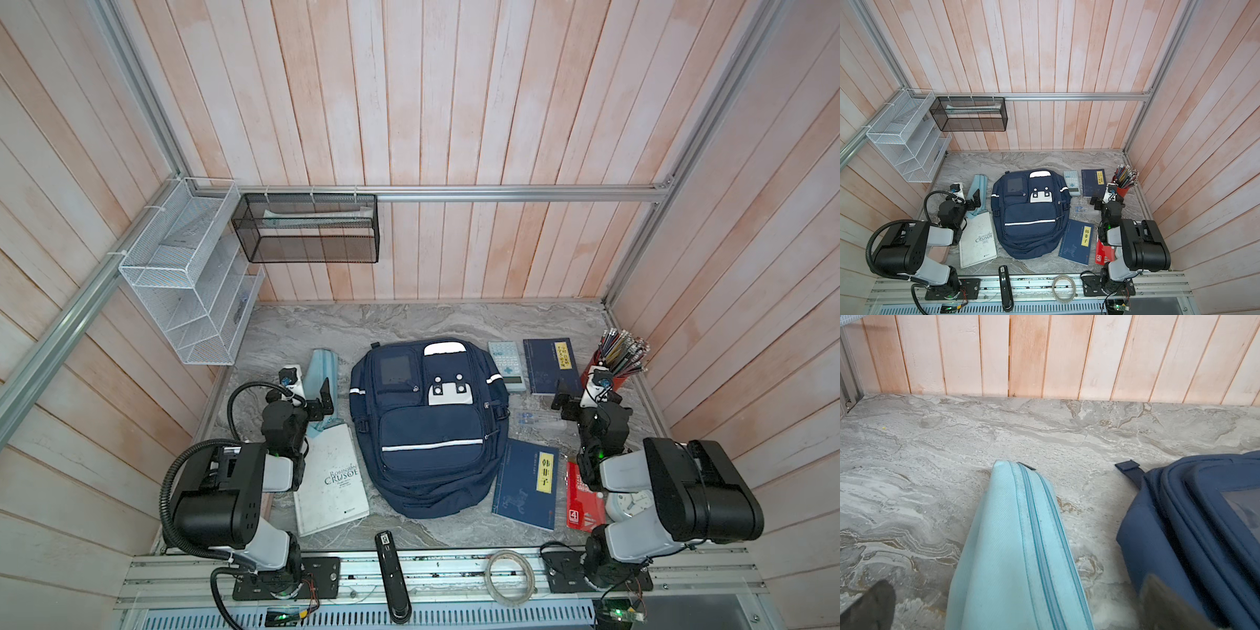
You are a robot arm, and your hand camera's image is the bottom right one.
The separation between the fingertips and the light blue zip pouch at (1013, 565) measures 7 centimetres.
